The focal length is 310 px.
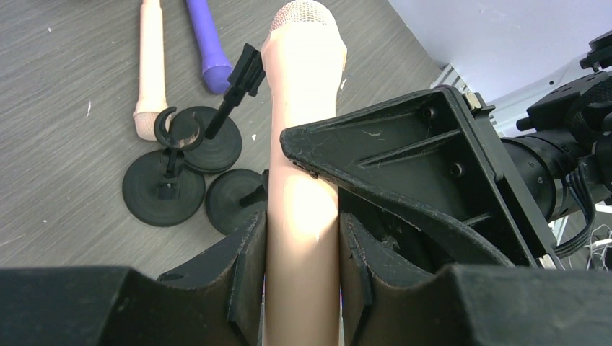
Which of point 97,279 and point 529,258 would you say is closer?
point 97,279

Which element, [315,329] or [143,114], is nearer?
[315,329]

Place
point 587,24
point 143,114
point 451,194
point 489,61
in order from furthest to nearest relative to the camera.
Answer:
point 489,61, point 587,24, point 143,114, point 451,194

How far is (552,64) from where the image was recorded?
0.67 meters

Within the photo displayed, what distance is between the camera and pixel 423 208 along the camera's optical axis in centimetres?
13.1

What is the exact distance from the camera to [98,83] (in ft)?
1.47

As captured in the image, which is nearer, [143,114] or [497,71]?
[143,114]

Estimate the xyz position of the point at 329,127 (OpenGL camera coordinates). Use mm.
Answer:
(11, 22, -141)

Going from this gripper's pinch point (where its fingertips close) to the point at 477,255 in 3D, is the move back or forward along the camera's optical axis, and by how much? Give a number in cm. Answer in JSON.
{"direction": "back", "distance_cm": 2.1}

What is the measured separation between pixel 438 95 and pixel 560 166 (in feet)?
0.30

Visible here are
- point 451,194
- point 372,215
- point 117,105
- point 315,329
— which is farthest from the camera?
point 117,105

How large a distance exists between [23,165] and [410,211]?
483mm

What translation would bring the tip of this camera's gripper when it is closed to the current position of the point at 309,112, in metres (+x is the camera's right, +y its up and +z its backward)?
(0.004, 0.048, -0.001)

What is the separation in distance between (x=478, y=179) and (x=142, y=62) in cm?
47.8

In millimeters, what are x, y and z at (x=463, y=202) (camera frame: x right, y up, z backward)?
(73, -13, -143)

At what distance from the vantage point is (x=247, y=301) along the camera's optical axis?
0.301ft

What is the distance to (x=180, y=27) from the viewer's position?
1.698ft

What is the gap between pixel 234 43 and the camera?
1.822 ft

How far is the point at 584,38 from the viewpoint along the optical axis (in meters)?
0.61

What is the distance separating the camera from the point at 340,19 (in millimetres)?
679

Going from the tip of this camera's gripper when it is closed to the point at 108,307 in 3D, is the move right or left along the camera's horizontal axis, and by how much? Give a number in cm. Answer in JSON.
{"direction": "left", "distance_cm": 1.9}

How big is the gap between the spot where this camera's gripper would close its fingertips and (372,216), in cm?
4.5

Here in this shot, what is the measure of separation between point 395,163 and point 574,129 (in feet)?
0.49

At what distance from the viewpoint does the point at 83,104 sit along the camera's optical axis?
436mm

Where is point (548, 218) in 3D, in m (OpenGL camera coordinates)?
(0.128, -0.023, -0.163)

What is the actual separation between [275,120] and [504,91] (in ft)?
2.72

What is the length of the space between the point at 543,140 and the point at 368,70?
54.3cm
